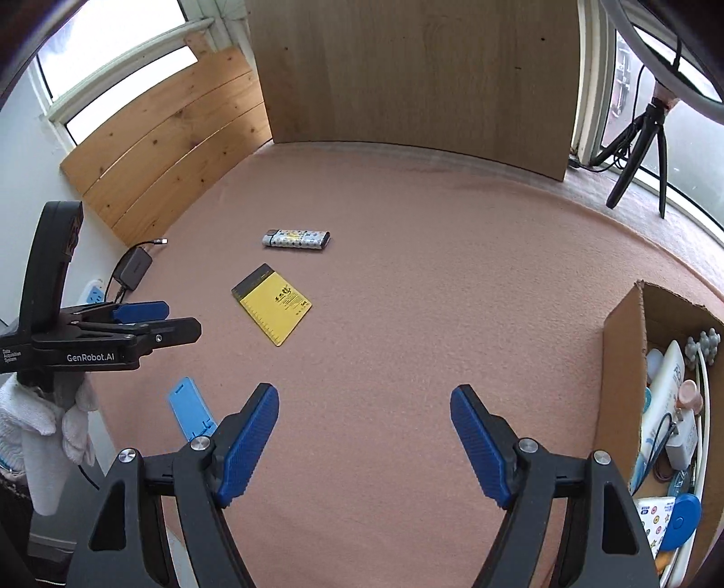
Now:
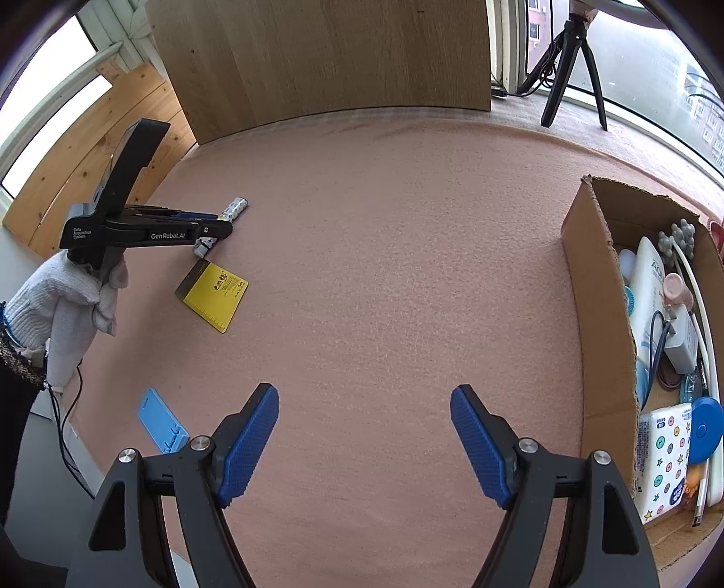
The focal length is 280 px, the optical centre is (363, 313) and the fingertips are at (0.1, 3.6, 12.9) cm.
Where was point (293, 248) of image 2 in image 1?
[362, 282]
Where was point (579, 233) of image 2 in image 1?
[620, 329]
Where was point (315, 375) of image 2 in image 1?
[363, 409]
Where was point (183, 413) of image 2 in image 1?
[218, 409]
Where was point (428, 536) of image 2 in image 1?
[426, 569]
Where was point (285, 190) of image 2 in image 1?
[361, 219]
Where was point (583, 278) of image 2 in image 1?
[613, 371]
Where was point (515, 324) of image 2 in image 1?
[546, 401]
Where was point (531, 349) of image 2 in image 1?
[554, 426]
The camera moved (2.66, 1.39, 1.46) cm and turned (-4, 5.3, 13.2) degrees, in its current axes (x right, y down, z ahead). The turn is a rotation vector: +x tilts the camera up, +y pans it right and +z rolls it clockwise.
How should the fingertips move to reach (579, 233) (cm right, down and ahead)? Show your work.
In image 1: (620, 329)
Lens distortion: too large to triangulate
Depth ≈ 13.6 cm
Right of the camera ≈ 14.1 cm
Down from the camera ≈ -5.2 cm
Offset = (right, down, depth) - fingertips = (14.1, -5.2, 13.6) - (0.1, 3.6, 12.9) = (14.0, -8.8, 0.7) cm
Between the fingers? no
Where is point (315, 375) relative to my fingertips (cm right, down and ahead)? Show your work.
In image 1: (363, 409)
Lens distortion: small
Corrected for the turn = (363, 409) rotated by (4, -5.3, -13.2) degrees = (357, 388)
Parallax in x = 357 - 315 = 42 px
Pixels from centre = 357 - 363 = -6 px
Depth = (focal length * move right - pixels from centre * move ahead) / parallax = (280 * 2.66 - (-6) * 1.46) / 42 = (744.8 - (-8.76)) / 42 = 753.56 / 42 = 17.9 cm
Right of the camera ≈ -3.2 cm
Down from the camera ≈ 4.1 cm
Offset = (right, down, depth) - fingertips = (-3.2, 4.1, 17.9) - (0.1, 3.6, 12.9) = (-3.3, 0.5, 5.0) cm
Between the fingers? no
